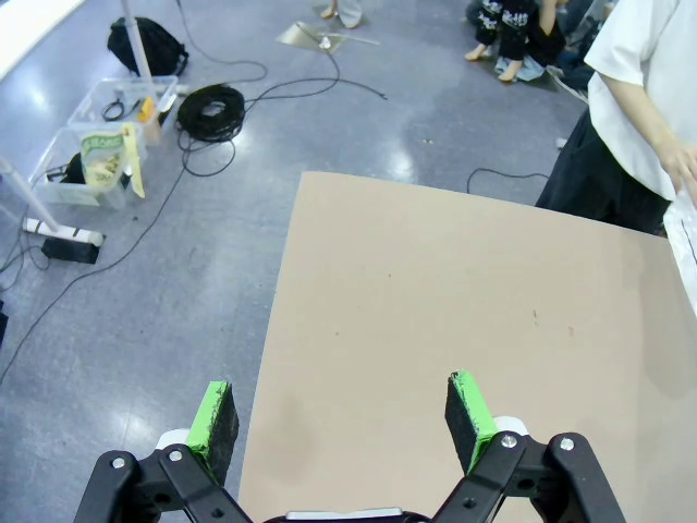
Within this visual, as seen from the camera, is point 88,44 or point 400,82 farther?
point 88,44

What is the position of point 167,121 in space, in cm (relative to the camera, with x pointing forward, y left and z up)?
(175.0, 91.3, 72.7)

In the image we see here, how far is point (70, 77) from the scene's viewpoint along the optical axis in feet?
6.607

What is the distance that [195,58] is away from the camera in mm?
2023

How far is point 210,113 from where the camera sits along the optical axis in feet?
5.874

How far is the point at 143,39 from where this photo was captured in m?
1.647

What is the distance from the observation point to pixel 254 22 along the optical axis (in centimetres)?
222.9

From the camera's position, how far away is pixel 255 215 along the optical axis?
1.529m

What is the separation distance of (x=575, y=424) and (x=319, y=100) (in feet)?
6.043

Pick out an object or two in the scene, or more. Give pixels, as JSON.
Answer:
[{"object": "shopping bag", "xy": [687, 233]}, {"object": "clear bin", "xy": [104, 147]}]

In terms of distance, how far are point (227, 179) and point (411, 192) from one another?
1265mm

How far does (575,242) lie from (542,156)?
157.4cm

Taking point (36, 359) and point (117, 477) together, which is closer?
point (117, 477)

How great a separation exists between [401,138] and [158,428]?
1.573 m

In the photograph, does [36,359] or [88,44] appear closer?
[36,359]

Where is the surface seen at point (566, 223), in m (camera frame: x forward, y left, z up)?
(0.528, -0.326, 0.063)

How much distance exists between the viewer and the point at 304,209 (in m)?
0.501

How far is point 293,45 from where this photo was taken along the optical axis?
2.107 metres
